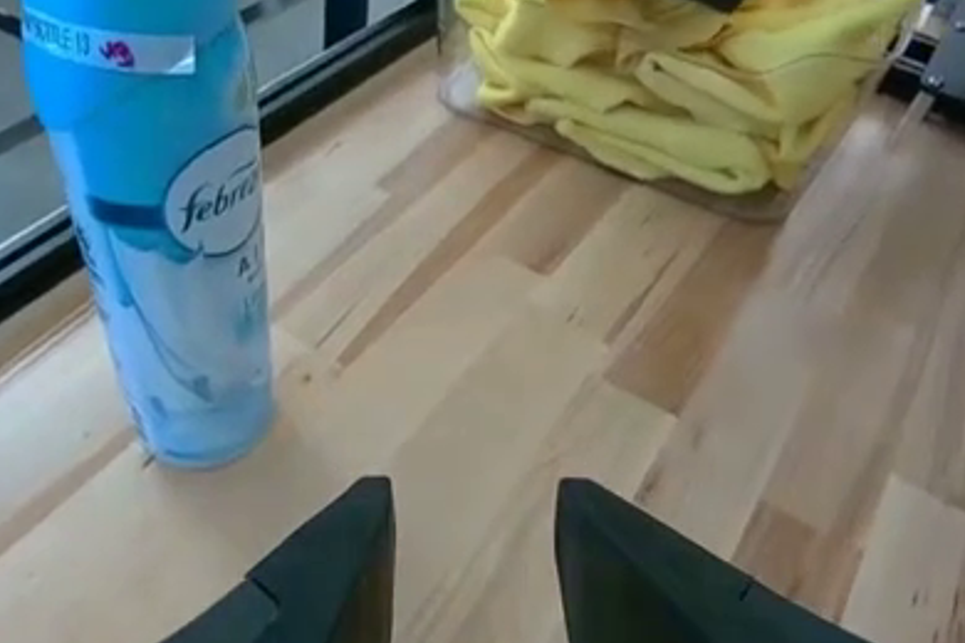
Question: Turning the camera which way, right or left, would fail to move the tall light-blue plastic spray bottle at pixel x=139, y=60 toward the centre of the frame?
Answer: Right.

Question: Between saying the yellow microfiber towel at pixel x=699, y=92 is on the photo's right and saying it is on the photo's left, which is the mistake, the first or the second?
Answer: The second.

Question: In a right-to-left scan of the image, is the tall light-blue plastic spray bottle at pixel x=139, y=60 met after or before the midpoint?
Answer: After.

